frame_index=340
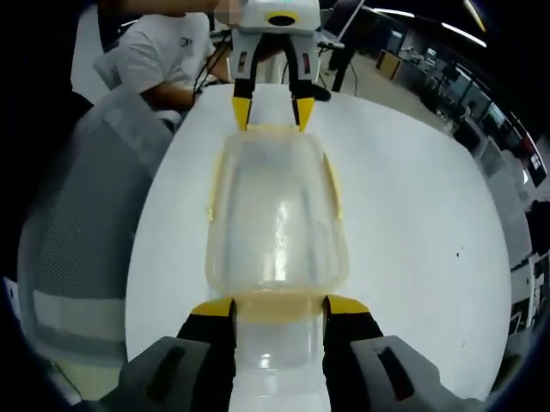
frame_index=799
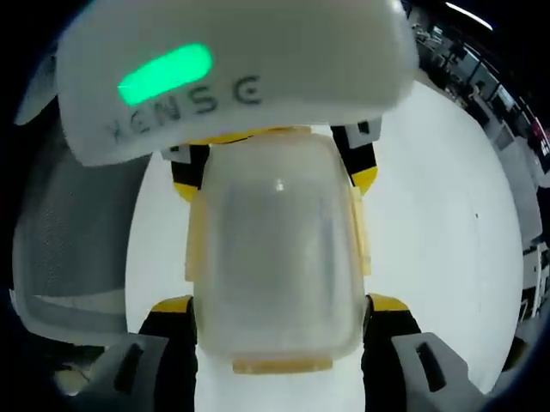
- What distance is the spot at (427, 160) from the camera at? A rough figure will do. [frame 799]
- Close to 9 in.
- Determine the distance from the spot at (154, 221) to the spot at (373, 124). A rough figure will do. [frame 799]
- It comes to 9 in.
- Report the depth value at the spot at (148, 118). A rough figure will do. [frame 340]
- Depth: 10 in.
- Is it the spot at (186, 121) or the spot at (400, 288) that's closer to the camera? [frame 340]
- The spot at (400, 288), I think.
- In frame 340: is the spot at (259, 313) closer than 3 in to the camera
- no
